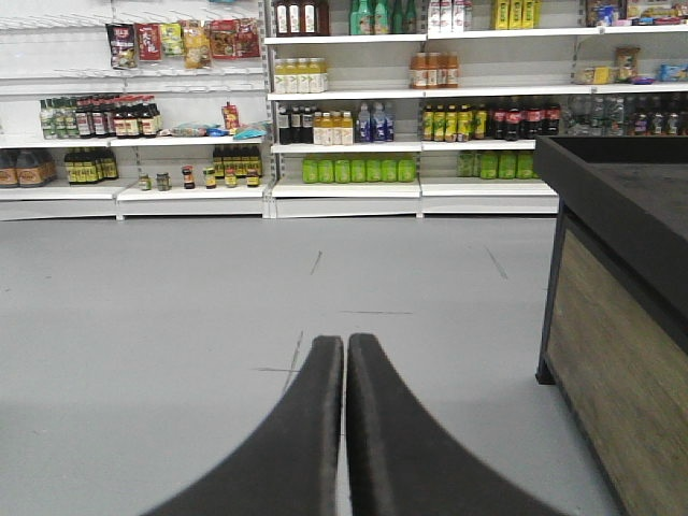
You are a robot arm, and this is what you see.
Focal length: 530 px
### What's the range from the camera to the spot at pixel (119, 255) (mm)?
2666 millimetres

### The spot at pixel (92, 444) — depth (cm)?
141.9 centimetres

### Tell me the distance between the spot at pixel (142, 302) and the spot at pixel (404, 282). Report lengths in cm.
109.4 centimetres

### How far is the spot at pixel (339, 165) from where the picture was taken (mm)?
3195 millimetres

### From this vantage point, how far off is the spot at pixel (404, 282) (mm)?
2298 millimetres

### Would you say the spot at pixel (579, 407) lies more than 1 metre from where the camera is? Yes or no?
Yes

